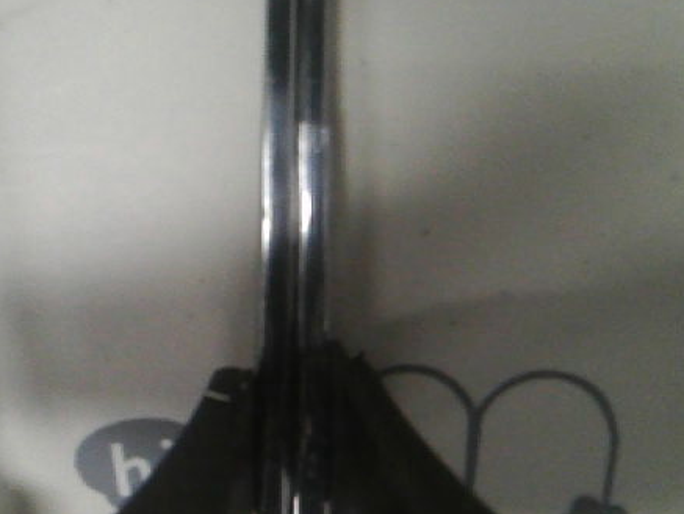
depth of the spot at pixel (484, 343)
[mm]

The depth is 126 mm.

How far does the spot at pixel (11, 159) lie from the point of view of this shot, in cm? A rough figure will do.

Depth: 12 cm.

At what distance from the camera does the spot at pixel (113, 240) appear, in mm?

Roughly 120 mm from the viewpoint.

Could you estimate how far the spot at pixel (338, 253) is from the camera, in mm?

That's 121 mm.

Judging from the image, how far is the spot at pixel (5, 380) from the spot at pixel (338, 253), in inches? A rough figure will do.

Close to 2 in.

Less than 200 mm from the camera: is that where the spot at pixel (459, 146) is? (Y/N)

Y

